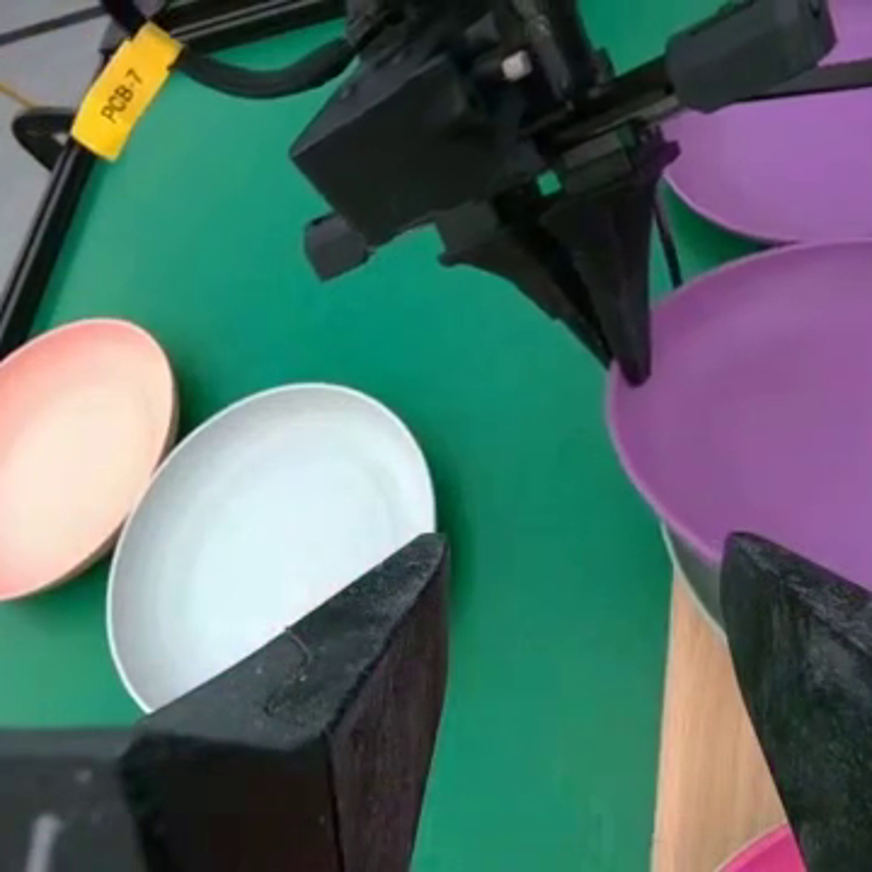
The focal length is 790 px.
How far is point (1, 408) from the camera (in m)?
0.537
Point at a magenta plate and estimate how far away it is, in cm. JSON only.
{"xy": [827, 165], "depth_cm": 43.1}
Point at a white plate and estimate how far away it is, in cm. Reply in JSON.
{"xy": [289, 495], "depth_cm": 44.0}
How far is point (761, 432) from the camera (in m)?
0.290
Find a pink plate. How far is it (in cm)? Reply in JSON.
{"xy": [59, 434], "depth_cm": 52.6}
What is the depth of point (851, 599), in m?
0.083
